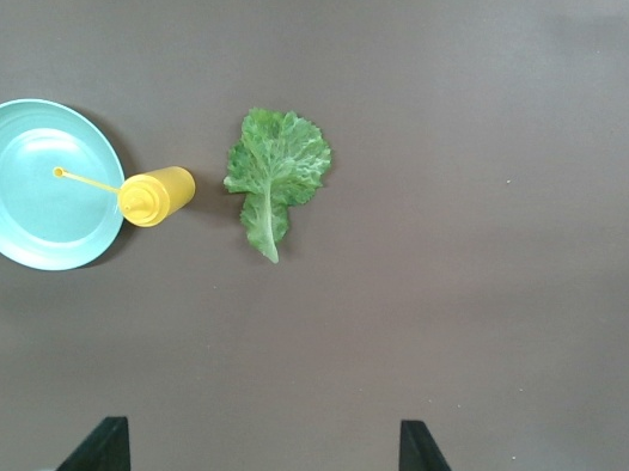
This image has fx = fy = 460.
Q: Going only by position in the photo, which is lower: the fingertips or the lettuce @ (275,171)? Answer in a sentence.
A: In the photo, the fingertips appear lower than the lettuce @ (275,171).
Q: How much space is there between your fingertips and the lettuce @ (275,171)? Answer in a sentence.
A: The gap is 40.5 centimeters.
